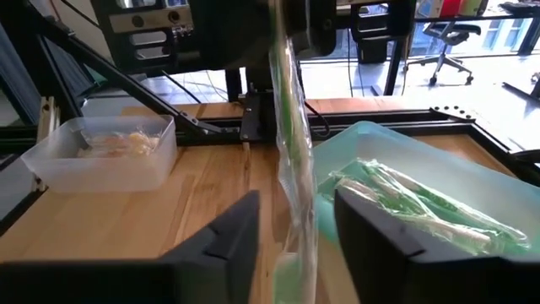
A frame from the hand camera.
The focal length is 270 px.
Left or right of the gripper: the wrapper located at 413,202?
right

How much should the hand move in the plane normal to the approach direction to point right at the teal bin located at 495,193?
right by 25.3 centimetres; down by 10.6 centimetres

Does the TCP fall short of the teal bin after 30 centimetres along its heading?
no

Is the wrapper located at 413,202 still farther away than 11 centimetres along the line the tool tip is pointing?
yes

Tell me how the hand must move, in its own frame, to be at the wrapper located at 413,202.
right by 16.0 centimetres; down by 12.1 centimetres; forward by 19.9 centimetres

